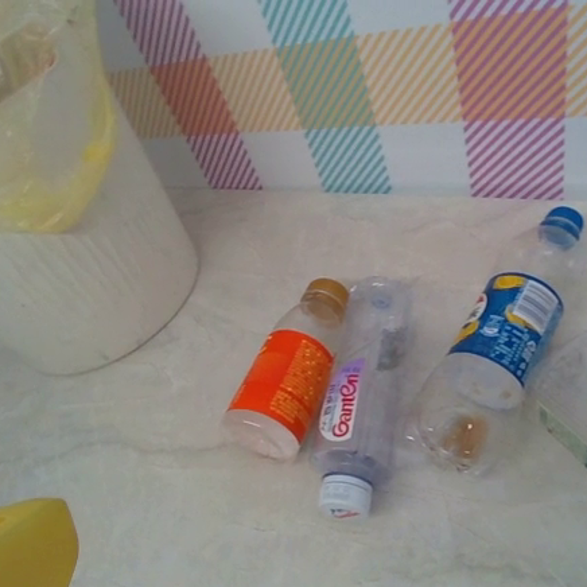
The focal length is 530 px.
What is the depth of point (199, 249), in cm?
61.4
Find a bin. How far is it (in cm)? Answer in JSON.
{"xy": [53, 269], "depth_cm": 42.9}
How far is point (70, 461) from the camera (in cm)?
45.6
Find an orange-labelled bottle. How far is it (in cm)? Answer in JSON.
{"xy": [286, 387], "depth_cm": 36.6}
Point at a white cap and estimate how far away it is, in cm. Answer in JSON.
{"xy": [346, 497], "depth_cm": 31.6}
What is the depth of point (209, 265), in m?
0.587
